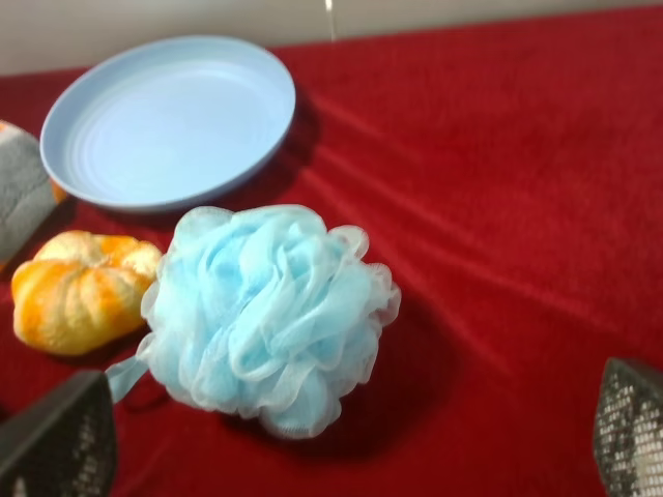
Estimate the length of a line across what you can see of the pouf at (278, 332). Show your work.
Actual span ~ 13.7 cm
Edge pixels: (157, 279), (370, 373)
Span in the image = sqrt((370 - 157)**2 + (373 - 279)**2) = 233 px
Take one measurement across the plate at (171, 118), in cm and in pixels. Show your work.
Actual span ~ 21.9 cm
Edge pixels: (42, 156), (294, 93)
Span in the image = sqrt((294 - 42)**2 + (156 - 93)**2) = 260 px
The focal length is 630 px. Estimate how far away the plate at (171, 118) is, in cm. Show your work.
Depth = focal length * actual span / span in the image = 630 * 21.9 / 260 = 53.1 cm
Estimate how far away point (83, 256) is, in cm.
47.2
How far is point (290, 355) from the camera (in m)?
0.333
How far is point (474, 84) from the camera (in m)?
0.581
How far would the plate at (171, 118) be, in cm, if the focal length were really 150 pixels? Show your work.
Depth = focal length * actual span / span in the image = 150 * 21.9 / 260 = 12.6 cm
